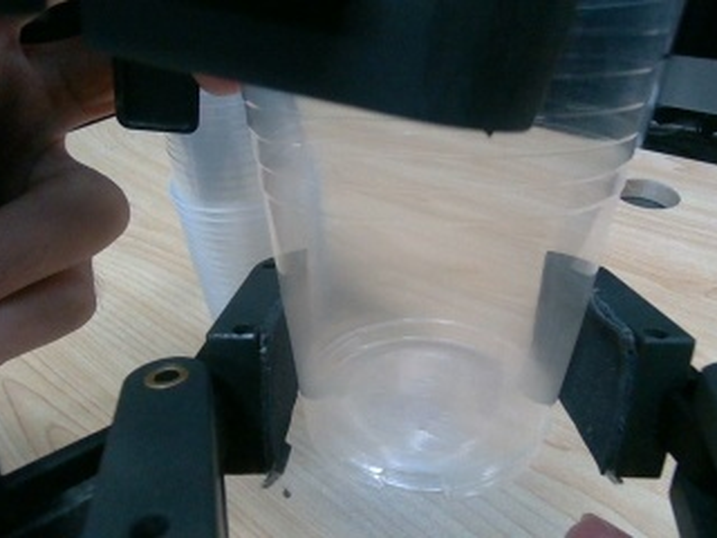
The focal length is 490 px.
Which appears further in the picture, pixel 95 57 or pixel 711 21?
pixel 711 21

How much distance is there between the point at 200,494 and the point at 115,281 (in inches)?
12.33

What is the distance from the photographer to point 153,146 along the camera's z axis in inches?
19.80

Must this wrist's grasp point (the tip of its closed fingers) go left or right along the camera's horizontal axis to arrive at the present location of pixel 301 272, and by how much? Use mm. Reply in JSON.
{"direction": "left", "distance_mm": 22}

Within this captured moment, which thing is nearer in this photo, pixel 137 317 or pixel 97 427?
pixel 97 427

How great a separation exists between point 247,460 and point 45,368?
0.244 metres

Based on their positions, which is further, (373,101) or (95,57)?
(95,57)

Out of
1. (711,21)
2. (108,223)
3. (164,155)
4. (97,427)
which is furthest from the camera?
(711,21)

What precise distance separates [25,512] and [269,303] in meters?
0.043

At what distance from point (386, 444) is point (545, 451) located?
158 mm

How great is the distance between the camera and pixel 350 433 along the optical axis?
0.283 feet

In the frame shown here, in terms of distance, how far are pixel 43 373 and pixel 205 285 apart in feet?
0.332

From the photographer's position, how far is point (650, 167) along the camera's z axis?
1.365 feet

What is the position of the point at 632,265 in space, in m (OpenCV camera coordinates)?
(0.180, -0.002, 0.311)

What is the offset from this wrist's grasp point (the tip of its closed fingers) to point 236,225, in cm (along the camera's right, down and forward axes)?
(-6.8, -2.8, 11.2)

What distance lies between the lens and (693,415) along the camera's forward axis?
0.068 metres

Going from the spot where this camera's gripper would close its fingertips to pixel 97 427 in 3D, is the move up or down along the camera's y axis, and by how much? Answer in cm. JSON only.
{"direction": "down", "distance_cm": 6.8}

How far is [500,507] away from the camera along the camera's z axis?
19.5 cm

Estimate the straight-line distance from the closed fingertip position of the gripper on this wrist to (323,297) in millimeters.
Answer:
41

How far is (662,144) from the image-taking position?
1.749 meters

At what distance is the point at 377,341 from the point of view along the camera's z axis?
76 mm

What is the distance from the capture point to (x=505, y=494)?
0.199 meters

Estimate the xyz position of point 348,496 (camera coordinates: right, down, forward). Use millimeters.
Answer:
(-4, 95, 203)

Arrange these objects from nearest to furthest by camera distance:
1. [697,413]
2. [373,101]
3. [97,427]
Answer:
1. [373,101]
2. [697,413]
3. [97,427]

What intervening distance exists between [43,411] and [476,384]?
9.80 inches

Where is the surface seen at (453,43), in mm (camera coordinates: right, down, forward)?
(7, -17, 36)

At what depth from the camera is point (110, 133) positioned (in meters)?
0.538
